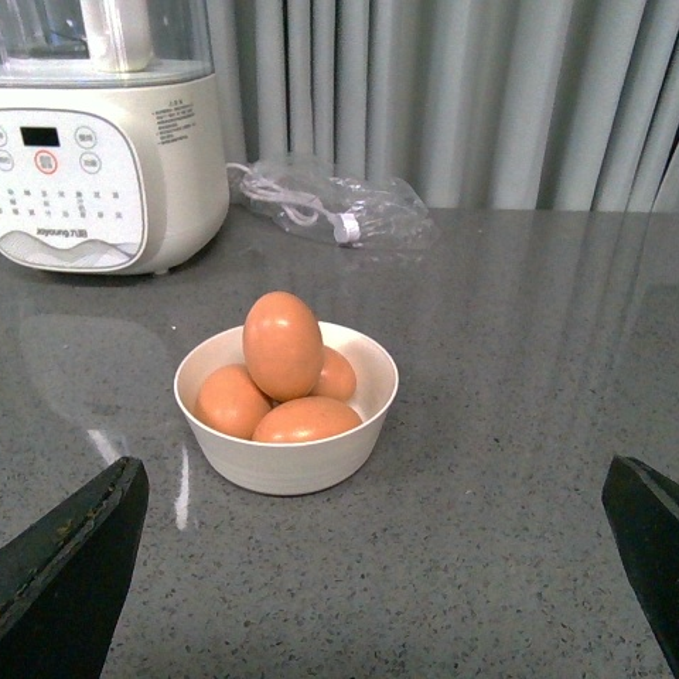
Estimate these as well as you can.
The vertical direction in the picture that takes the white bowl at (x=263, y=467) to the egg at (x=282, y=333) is up.
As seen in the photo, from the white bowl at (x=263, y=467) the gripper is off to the right.
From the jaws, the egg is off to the left as seen in the photo.
